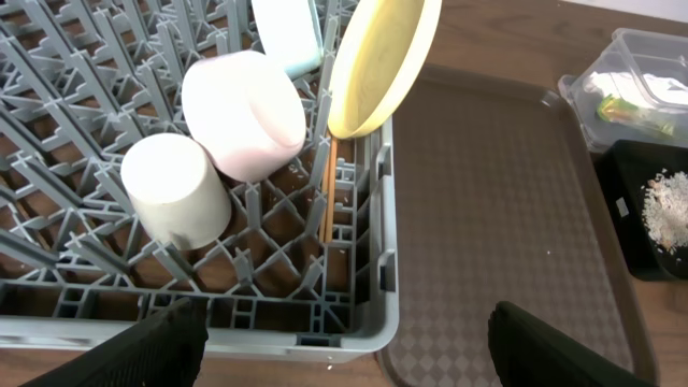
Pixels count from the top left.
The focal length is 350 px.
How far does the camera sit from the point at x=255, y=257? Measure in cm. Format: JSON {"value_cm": 33.2}
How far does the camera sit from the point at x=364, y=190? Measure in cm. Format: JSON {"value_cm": 37.2}
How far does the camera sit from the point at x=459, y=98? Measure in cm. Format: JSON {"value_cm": 48.6}
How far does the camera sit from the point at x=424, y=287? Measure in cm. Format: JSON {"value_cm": 35.6}
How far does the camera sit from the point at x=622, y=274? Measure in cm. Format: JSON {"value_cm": 40.3}
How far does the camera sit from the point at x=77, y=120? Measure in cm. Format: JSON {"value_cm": 29.1}
